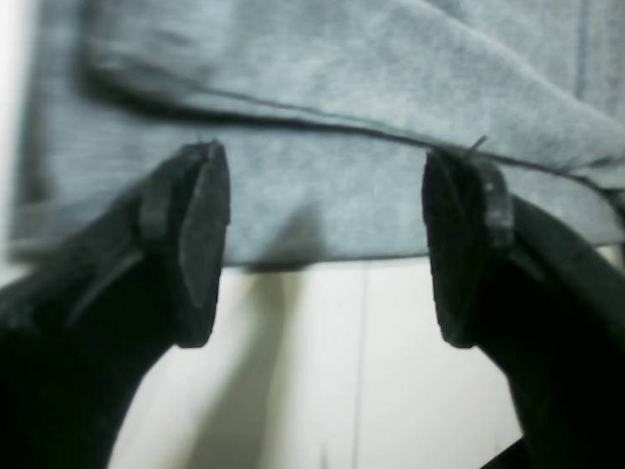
Question: Compute the depth of point x=61, y=168 in camera coordinates. Write numbers in words.
Answer: five inches

Question: How far off is point x=486, y=381 from whoever took this picture? Write numbers in words.
Answer: eleven inches

Question: Not the pixel distance, the real one: how far is point x=486, y=381 from point x=11, y=225? Write numbers in words.
Answer: ten inches

Question: point x=101, y=56 further from lens than point x=320, y=459
Reply YES or NO.
Answer: NO

Question: Distance from camera: which is greater, point x=311, y=111 or point x=11, y=225?
Answer: point x=311, y=111

Question: Let me know whether point x=227, y=132 is farther from the camera than 10 inches. Reply YES or NO.
Answer: NO

Question: Now find how far point x=311, y=111 is from point x=227, y=132. Write numbers in words.
Answer: one inch

